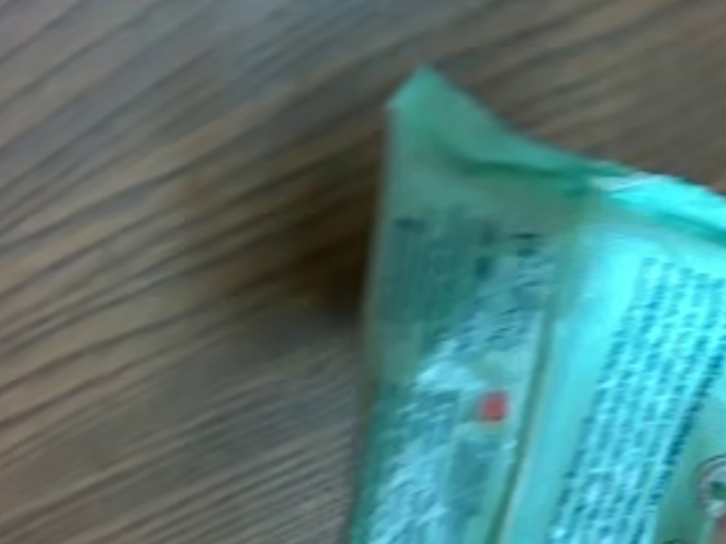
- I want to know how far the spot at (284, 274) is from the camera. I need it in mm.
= 242
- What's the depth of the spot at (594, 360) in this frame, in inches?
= 5
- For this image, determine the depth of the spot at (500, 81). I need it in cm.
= 23
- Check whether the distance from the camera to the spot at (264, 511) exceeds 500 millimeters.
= no
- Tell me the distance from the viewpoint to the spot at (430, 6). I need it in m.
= 0.23
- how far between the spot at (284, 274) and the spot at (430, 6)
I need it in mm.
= 82
